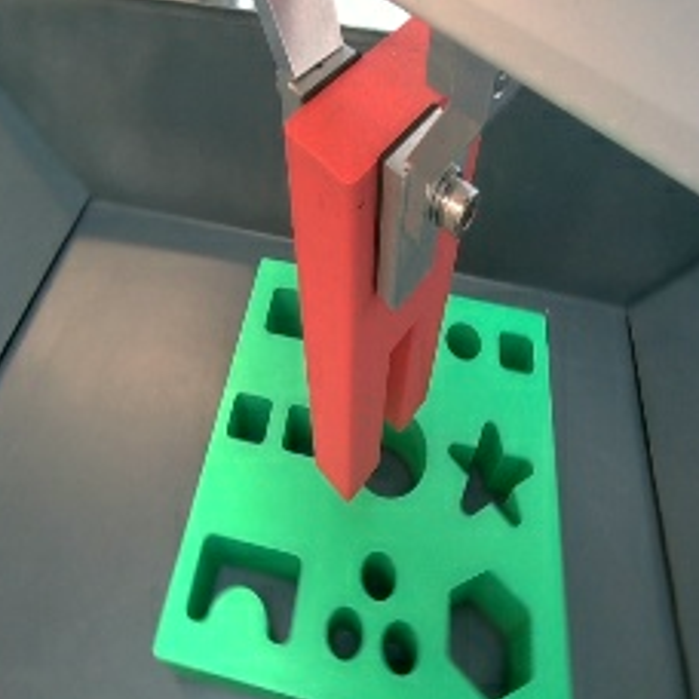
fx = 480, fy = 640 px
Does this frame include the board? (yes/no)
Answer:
Yes
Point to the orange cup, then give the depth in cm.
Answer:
No orange cup in view
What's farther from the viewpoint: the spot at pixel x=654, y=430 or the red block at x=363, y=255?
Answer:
spot at pixel x=654, y=430
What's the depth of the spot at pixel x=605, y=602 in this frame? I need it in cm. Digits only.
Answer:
33.0
